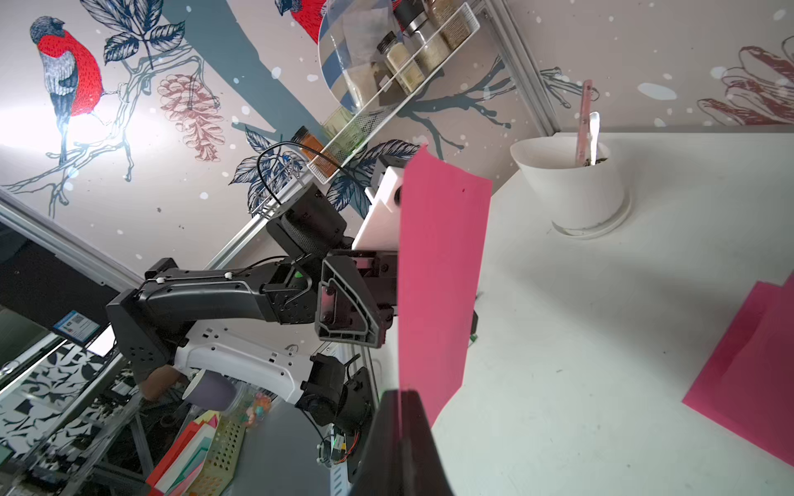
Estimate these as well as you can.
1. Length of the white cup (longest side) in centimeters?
17.2 cm.
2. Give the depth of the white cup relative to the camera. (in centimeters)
40.9 cm.
